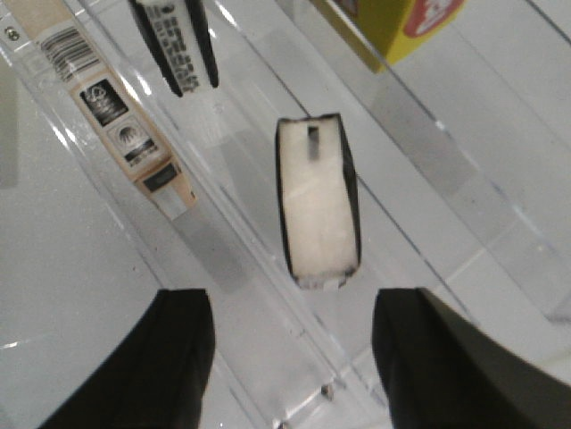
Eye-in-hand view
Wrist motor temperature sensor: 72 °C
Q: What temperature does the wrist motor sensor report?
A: The wrist motor sensor reports 72 °C.
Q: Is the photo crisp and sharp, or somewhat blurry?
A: The photo is somewhat blurry, with soft edges and little fine detail.
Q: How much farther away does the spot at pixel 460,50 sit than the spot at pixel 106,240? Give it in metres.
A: 0.052
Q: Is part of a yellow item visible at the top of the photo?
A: Yes, it is.
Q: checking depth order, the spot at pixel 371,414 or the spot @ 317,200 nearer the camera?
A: spot @ 317,200
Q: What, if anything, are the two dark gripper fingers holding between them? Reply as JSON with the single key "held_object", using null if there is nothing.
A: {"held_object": null}
